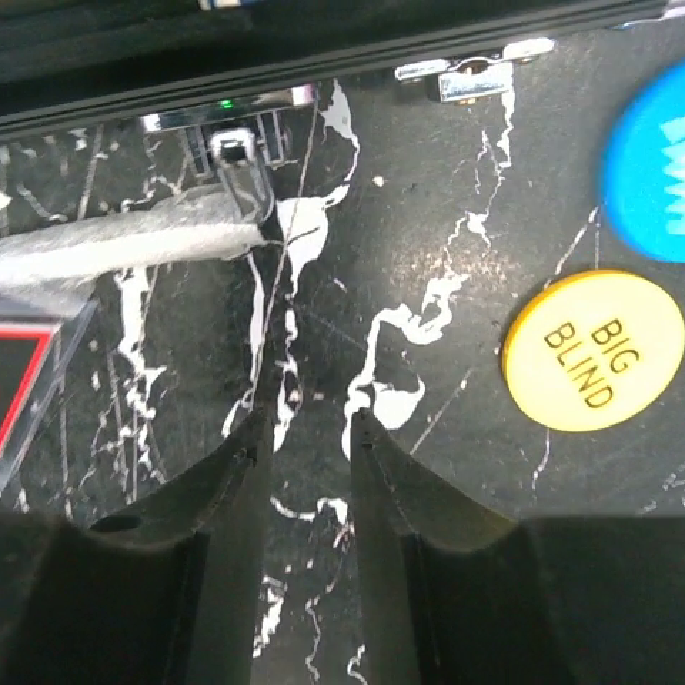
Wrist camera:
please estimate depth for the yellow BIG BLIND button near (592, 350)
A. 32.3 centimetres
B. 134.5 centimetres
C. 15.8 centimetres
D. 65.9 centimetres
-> C
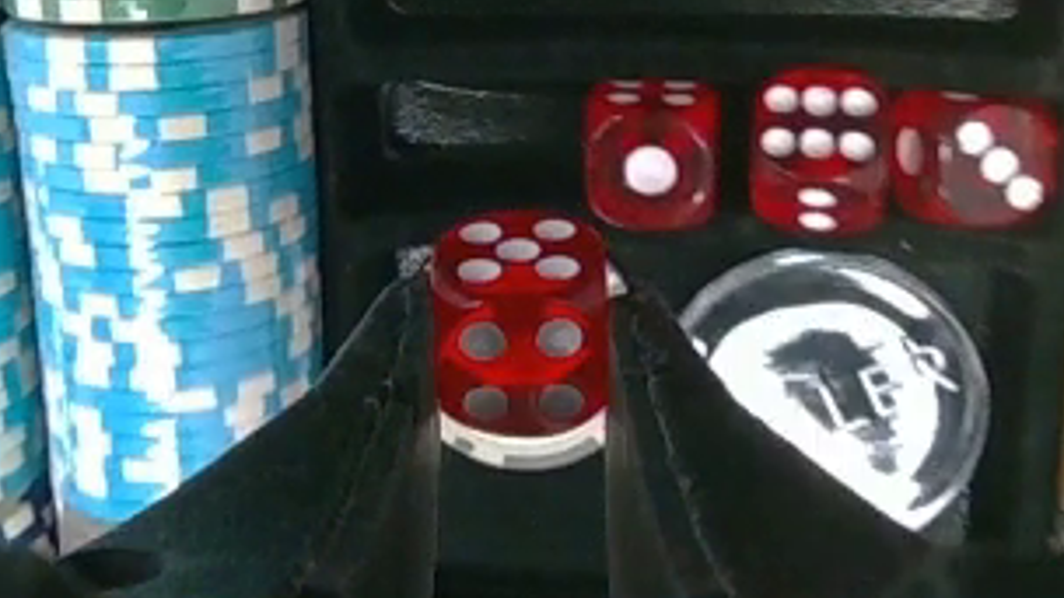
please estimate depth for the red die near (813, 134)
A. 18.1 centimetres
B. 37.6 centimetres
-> A
